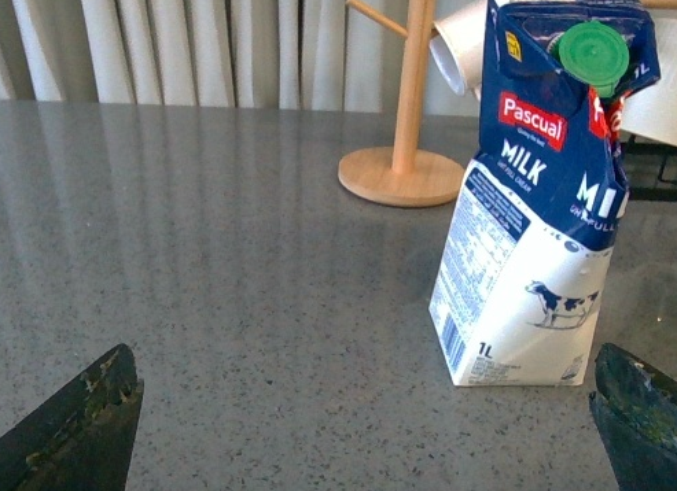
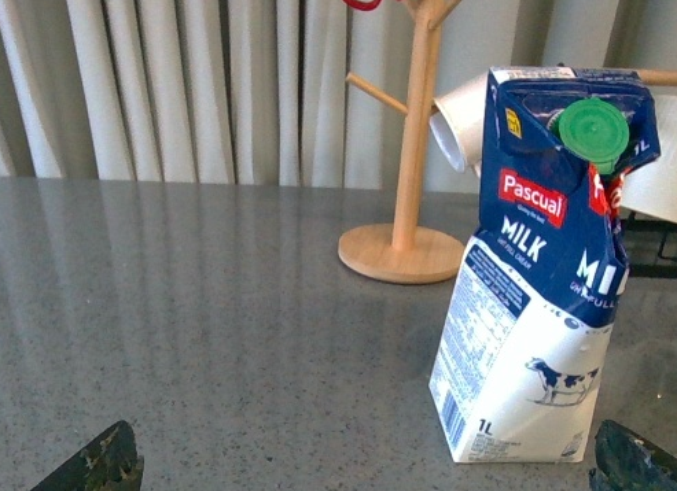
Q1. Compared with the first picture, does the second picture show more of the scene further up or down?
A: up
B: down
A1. A: up

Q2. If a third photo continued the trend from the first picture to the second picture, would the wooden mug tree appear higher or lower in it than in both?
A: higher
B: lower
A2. B: lower

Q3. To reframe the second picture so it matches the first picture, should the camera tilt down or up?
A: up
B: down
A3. B: down

